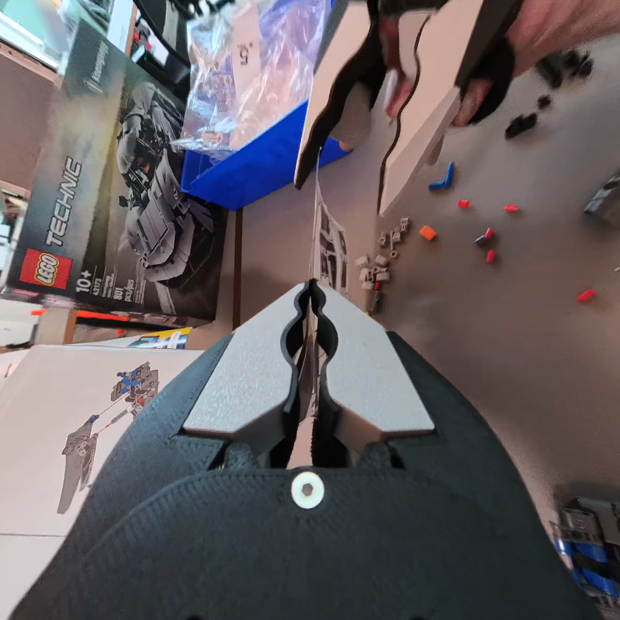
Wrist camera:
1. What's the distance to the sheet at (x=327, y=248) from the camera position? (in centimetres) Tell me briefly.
15.7 centimetres from the camera.
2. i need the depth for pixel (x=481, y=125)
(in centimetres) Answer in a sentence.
I'd estimate 26.4 centimetres.
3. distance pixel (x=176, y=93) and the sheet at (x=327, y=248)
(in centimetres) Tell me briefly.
About 237.6 centimetres.
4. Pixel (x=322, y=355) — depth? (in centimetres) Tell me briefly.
Close to 18.7 centimetres.
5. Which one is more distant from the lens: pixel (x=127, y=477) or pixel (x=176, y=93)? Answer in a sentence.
My answer is pixel (x=176, y=93).
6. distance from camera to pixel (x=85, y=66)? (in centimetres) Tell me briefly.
About 35.3 centimetres from the camera.
